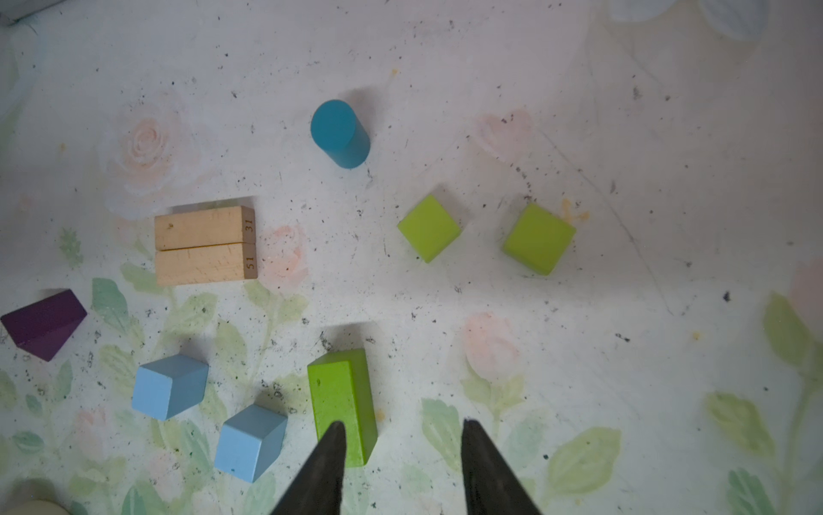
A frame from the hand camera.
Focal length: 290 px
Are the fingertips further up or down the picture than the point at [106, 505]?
Up

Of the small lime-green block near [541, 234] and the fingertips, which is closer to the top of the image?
The small lime-green block near [541, 234]

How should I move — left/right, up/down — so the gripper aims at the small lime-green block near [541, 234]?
Right: 8.4 centimetres, up: 2.9 centimetres

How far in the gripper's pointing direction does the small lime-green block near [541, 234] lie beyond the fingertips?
9.9 centimetres

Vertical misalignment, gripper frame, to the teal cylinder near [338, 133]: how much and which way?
Up: 7.9 centimetres

